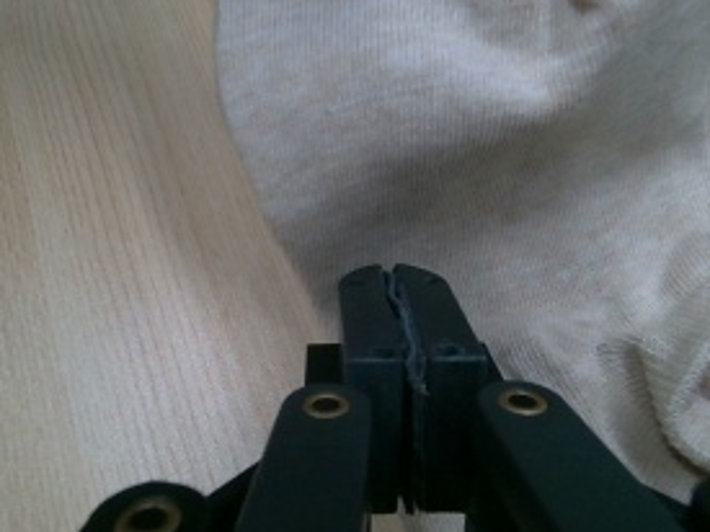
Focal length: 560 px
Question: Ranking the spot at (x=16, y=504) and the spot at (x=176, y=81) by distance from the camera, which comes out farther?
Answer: The spot at (x=176, y=81)

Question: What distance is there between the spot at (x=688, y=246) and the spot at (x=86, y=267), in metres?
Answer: Approximately 0.125 meters

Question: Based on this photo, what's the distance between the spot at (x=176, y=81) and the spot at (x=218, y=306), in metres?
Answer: Approximately 0.067 meters

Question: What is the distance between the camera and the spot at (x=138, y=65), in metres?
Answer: Approximately 0.152 meters

